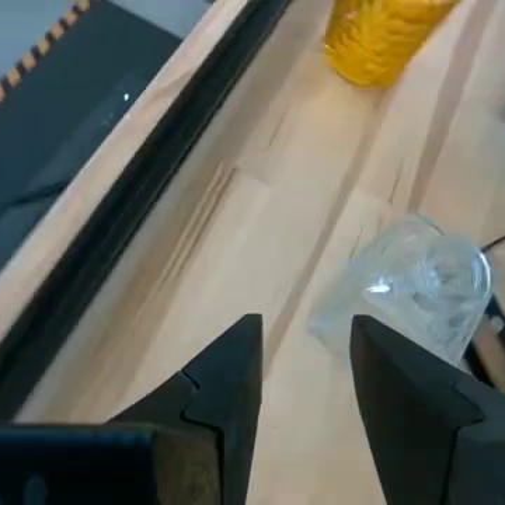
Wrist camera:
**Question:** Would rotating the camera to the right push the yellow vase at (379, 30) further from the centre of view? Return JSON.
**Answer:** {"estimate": "no"}

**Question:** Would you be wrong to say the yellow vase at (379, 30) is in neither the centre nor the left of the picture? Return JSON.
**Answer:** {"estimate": "no"}

